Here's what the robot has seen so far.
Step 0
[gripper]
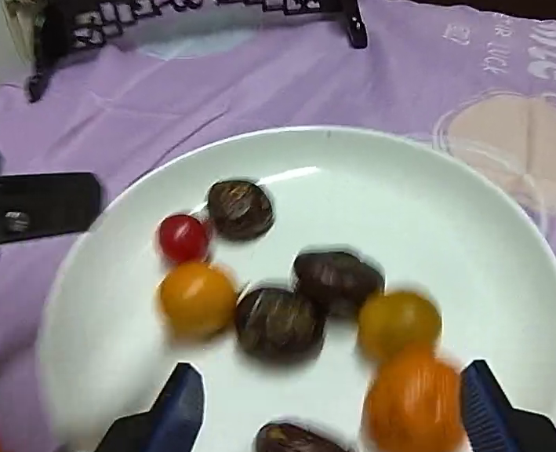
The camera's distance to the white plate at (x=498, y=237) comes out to 241 mm.
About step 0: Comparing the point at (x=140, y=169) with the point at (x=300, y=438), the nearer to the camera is the point at (x=300, y=438).
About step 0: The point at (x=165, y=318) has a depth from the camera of 223 mm.
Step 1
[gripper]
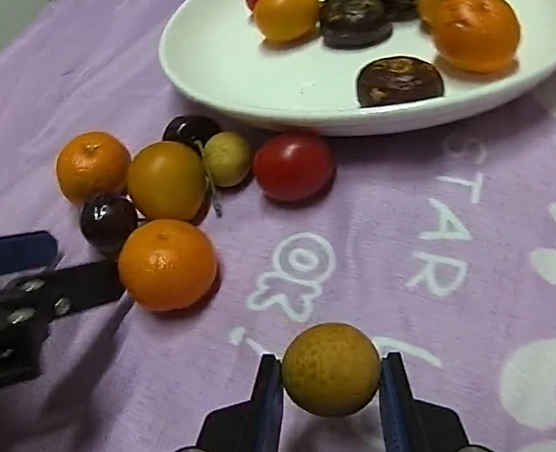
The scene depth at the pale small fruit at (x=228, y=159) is 214 mm.
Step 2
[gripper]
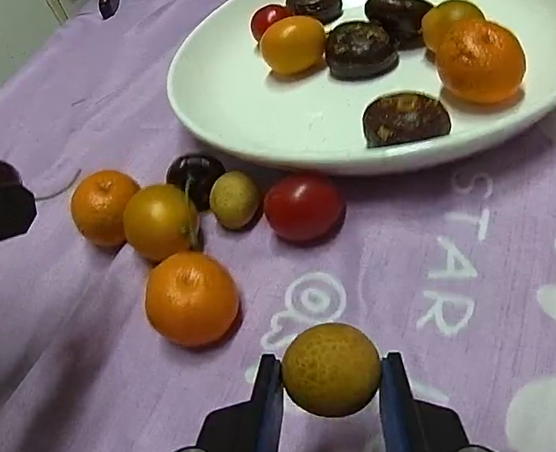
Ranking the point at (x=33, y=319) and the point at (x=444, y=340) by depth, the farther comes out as the point at (x=33, y=319).
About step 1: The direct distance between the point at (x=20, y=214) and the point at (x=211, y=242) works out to 140 mm.
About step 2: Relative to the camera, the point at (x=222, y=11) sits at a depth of 332 mm.
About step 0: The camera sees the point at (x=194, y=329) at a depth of 220 mm.
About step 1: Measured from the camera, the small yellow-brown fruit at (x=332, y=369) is 107 mm away.
